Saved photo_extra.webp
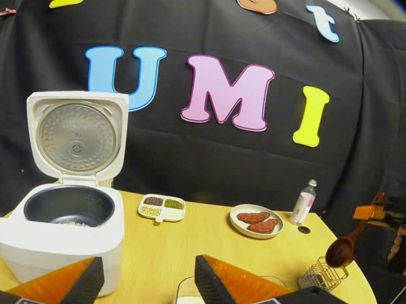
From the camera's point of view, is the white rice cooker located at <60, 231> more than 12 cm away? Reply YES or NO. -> YES
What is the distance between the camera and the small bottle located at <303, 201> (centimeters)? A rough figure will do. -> 69 cm
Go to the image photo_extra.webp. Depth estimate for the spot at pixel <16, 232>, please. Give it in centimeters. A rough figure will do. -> 20 cm
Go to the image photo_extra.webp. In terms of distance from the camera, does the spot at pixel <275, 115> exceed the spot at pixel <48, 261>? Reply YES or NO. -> YES
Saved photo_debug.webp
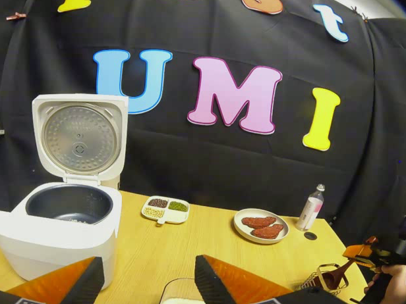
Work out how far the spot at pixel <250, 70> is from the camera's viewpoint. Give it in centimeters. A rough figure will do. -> 76 cm
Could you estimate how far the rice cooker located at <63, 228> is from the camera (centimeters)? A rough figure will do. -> 25 cm
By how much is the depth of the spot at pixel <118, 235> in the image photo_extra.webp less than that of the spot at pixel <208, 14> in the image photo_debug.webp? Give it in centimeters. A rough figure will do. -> 43 cm
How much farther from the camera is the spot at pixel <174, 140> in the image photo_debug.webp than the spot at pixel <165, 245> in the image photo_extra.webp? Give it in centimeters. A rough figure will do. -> 32 cm
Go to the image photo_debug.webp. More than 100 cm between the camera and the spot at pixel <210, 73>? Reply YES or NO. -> NO
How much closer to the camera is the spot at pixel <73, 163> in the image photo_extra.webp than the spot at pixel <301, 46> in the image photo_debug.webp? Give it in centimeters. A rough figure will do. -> 27 cm
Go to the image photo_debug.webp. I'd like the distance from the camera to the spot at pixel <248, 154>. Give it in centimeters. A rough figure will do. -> 83 cm
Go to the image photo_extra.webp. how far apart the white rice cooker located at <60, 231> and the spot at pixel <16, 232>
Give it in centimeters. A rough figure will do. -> 8 cm
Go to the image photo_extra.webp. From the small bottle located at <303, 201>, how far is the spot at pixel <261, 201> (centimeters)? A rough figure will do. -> 24 cm
